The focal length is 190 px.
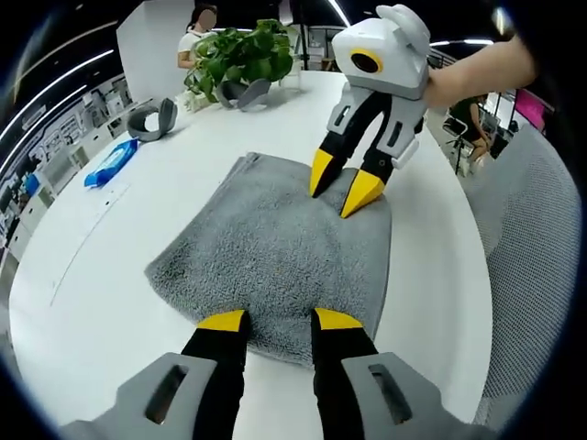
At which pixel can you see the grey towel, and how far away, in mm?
(275,252), 144 mm

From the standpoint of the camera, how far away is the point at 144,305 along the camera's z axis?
0.133 m

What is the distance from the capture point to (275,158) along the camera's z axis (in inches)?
8.78

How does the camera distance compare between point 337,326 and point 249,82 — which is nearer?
point 337,326

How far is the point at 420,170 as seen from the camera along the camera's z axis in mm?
249

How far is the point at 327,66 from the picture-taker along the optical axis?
5147 mm

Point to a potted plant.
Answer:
(240, 57)

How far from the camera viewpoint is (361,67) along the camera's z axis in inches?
4.40

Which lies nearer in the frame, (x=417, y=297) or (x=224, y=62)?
(x=417, y=297)

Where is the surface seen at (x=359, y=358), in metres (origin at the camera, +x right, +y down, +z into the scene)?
(0.029, 0.054, 0.060)

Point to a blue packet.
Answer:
[110,163]

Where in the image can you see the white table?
(147, 211)

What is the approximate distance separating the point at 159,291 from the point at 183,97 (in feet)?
2.073

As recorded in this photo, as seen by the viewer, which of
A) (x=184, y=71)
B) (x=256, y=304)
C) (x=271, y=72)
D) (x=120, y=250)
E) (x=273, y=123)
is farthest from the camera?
(x=184, y=71)

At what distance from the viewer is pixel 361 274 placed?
134mm

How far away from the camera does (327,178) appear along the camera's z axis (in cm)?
18.6

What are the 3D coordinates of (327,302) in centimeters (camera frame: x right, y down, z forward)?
(2.8, 5.3, 12.2)

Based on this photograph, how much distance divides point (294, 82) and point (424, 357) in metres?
0.803

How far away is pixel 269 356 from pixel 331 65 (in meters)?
7.743

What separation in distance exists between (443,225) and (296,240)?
0.596 feet

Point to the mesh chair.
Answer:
[537,302]

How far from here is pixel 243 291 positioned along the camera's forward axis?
12.4cm
